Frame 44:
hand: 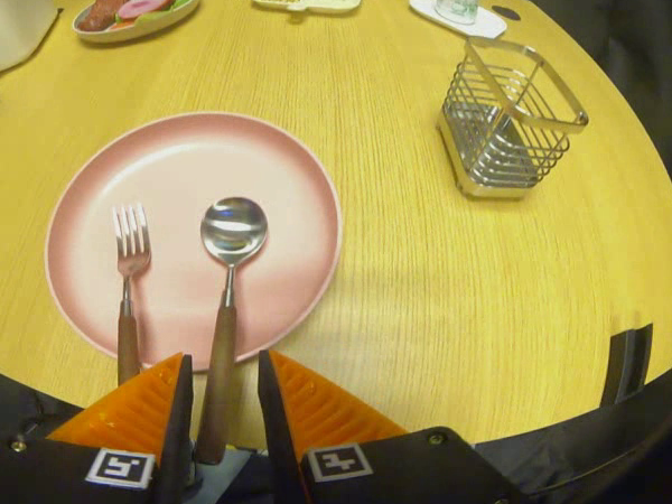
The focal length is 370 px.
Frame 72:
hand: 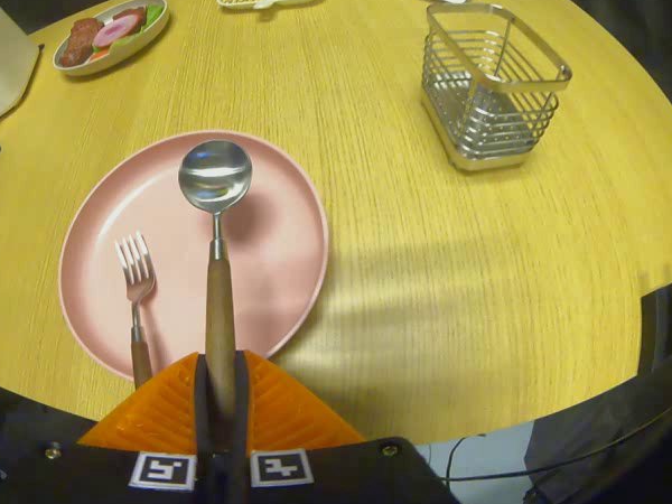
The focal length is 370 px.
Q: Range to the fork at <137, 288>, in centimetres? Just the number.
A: 23.9
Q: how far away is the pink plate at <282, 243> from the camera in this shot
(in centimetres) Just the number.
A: 25.3
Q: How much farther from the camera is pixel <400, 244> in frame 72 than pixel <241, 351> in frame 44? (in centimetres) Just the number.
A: 4.8
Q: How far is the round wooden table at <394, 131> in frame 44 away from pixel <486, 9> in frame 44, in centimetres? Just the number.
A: 43.7
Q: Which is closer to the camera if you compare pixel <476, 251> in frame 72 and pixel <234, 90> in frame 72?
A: pixel <476, 251> in frame 72
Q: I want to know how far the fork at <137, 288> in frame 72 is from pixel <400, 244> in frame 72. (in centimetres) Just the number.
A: 19.2
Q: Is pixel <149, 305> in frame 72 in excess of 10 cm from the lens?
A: Yes
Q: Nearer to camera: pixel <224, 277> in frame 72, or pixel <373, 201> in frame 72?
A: pixel <224, 277> in frame 72
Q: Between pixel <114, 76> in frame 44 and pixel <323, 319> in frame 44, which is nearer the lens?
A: pixel <323, 319> in frame 44
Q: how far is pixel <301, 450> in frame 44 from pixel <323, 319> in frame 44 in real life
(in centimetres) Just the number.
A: 15.1
